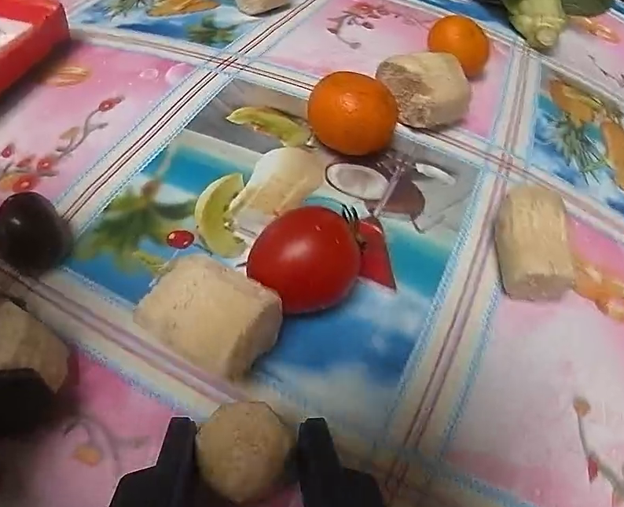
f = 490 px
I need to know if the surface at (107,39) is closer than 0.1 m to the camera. no
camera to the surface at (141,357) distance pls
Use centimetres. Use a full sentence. The camera is separated from the surface at (141,357) by 13.4 cm.
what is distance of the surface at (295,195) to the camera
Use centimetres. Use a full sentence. The z-distance from the camera to the surface at (295,195) is 17.9 cm.
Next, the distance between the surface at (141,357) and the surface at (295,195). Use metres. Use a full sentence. The segment joining the surface at (141,357) and the surface at (295,195) has a length of 0.082 m.
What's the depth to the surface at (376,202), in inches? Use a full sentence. From the lens, the surface at (376,202) is about 7.1 in away.
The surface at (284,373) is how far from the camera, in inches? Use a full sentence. The estimated depth of the surface at (284,373) from the camera is 5.4 in.
